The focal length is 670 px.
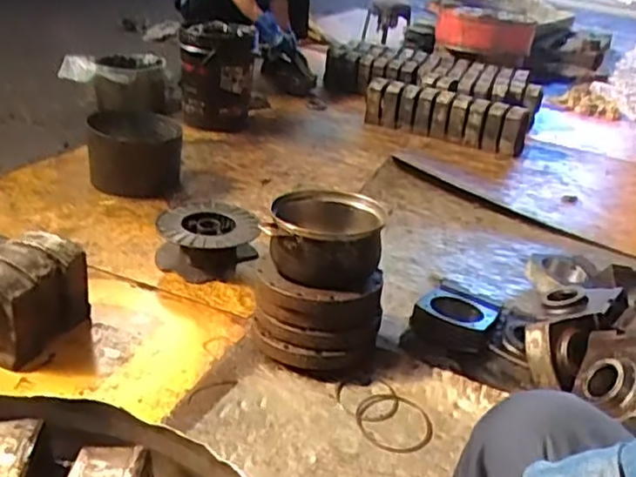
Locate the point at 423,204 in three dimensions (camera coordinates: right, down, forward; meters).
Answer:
(0.337, -0.110, 2.148)

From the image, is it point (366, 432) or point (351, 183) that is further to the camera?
point (351, 183)

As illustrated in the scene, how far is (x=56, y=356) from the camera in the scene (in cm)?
139.0

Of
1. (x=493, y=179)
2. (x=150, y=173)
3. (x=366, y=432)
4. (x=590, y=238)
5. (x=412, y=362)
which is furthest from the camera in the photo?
(x=493, y=179)

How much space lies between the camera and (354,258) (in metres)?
1.292

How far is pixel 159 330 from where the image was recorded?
1.490 meters

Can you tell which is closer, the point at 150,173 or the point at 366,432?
the point at 366,432

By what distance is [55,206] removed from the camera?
2.015 m

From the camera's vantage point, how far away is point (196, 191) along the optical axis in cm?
218.1

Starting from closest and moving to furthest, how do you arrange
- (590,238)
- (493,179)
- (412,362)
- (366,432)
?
(366,432) → (412,362) → (590,238) → (493,179)

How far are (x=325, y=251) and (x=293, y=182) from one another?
1.086 m

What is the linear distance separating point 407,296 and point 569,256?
529mm

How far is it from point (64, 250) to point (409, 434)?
2.615ft

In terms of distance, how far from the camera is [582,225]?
7.490ft

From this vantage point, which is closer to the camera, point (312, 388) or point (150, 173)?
point (312, 388)

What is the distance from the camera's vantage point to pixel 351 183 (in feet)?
7.671

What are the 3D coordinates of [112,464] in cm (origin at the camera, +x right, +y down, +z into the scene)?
(-18.5, 20.4, 60.8)

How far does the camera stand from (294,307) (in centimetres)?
129.8

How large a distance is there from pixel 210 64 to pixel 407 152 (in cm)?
84.6

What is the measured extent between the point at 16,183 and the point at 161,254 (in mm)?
729

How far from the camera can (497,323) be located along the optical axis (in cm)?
147.7

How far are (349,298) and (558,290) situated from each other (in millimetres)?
642

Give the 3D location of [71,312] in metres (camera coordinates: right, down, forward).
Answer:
(-0.542, 0.161, 1.480)
